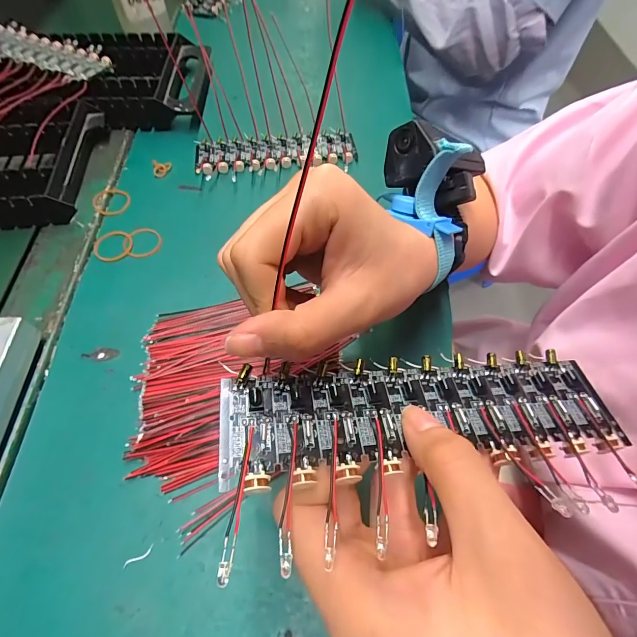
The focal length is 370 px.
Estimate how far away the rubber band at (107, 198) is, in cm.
34.3
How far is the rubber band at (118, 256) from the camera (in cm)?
31.8
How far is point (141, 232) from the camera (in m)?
0.318
